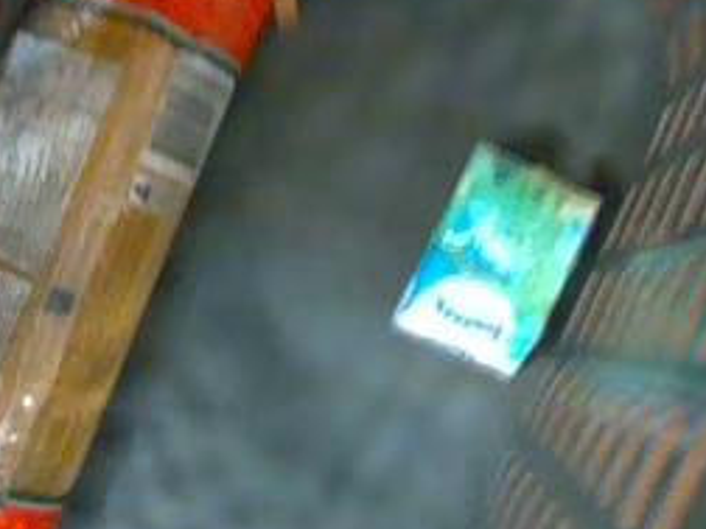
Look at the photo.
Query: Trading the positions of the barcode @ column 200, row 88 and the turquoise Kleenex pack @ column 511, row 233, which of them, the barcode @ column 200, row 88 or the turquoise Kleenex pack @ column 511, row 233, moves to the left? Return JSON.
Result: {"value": "the turquoise Kleenex pack"}
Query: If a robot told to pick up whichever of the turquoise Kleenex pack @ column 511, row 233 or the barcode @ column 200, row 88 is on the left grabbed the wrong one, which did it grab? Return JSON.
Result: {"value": "the turquoise Kleenex pack"}
